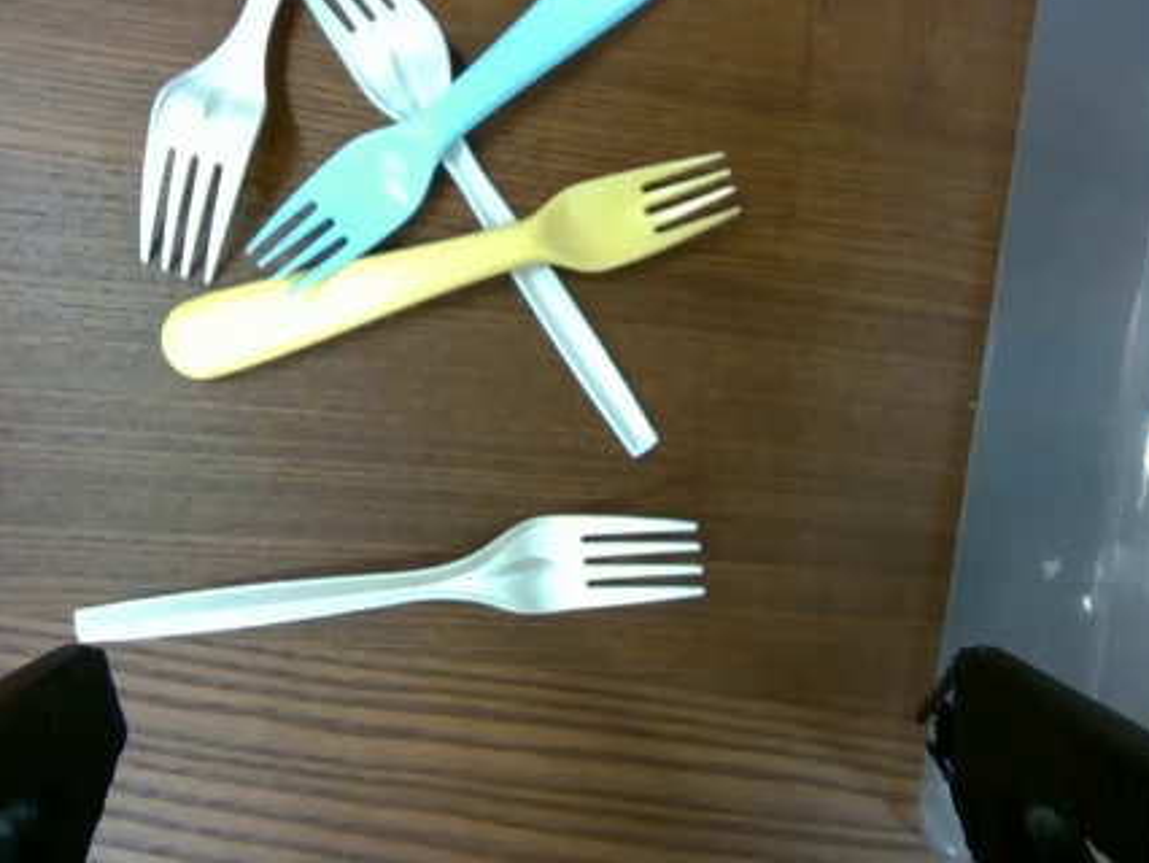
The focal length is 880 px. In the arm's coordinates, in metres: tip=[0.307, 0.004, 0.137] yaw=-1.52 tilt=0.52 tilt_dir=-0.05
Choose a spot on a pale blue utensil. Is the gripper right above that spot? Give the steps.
Pale blue utensil: at (354, 203)
Spot straight below the gripper: (502, 535)
Gap right in the image ≈ -0.041 m
Gap up in the image ≈ 0.088 m
Image right, in the arm's axes = (cos(yaw), sin(yaw)) = (cos(-1.52), sin(-1.52)) = (0.051, -0.999)
Image up, in the arm's axes = (-sin(yaw), cos(yaw)) = (0.999, 0.051)
Move = gap right · image right + gap up · image up = -0.041 · (0.051, -0.999) + 0.088 · (0.999, 0.051) = (0.086, 0.045) m
Target = tip + move = (0.307, 0.004) + (0.086, 0.045) = (0.393, 0.049) m
Length of the move = √(0.086² + 0.045²) = 0.097 m
Lined up (within 0.02 m)? 0.097 ≥ 0.02, so no
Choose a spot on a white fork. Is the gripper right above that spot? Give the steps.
White fork: at (532, 575)
Spot straight below the gripper: (502, 535)
Gap right in the image ≈ 0.008 m
Gap up in the image ≈ -0.010 m
Image right, in the arm's axes = (cos(yaw), sin(yaw)) = (cos(-1.52), sin(-1.52)) = (0.051, -0.999)
Image up, in the arm's axes = (-sin(yaw), cos(yaw)) = (0.999, 0.051)
Move = gap right · image right + gap up · image up = 0.008 · (0.051, -0.999) + (-0.010) · (0.999, 0.051) = (-0.010, -0.009) m
Target = tip + move = (0.307, 0.004) + (-0.010, -0.009) = (0.297, -0.005) m
Length of the move = √((-0.010)² + (-0.009)²) = 0.013 m
Lined up (within 0.02 m)? 0.013 < 0.02, so yes
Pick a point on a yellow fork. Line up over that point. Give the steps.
Yellow fork: at (600, 227)
Spot straight below the gripper: (502, 535)
Gap right in the image ≈ 0.025 m
Gap up in the image ≈ 0.085 m
Image right, in the arm's axes = (cos(yaw), sin(yaw)) = (cos(-1.52), sin(-1.52)) = (0.051, -0.999)
Image up, in the arm's axes = (-sin(yaw), cos(yaw)) = (0.999, 0.051)
Move = gap right · image right + gap up · image up = 0.025 · (0.051, -0.999) + 0.085 · (0.999, 0.051) = (0.086, -0.021) m
Target = tip + move = (0.307, 0.004) + (0.086, -0.021) = (0.393, -0.017) m
Length of the move = √(0.086² + (-0.021)²) = 0.089 m
Already lined up (within 0.02 m)? 0.089 ≥ 0.02, so no
